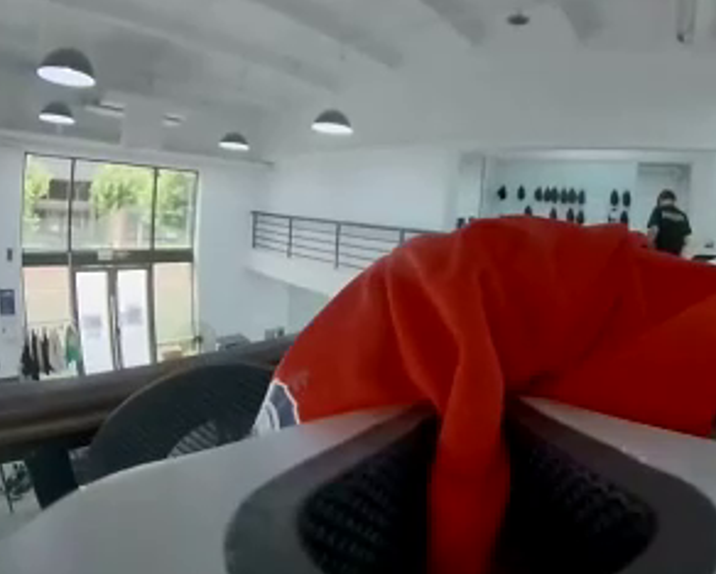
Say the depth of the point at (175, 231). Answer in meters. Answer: 7.79 metres.
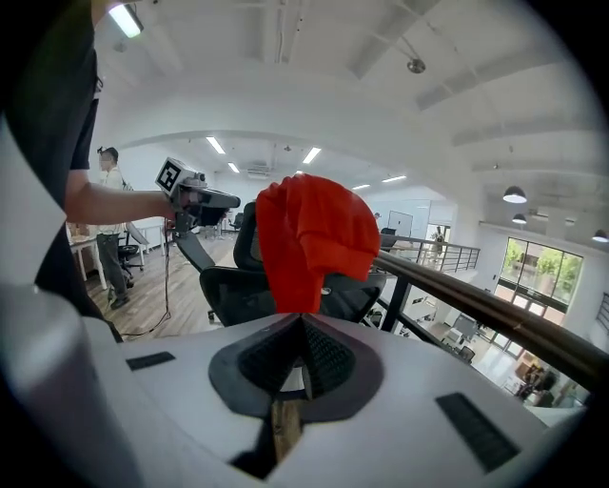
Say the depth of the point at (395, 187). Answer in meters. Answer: 4.75 metres.
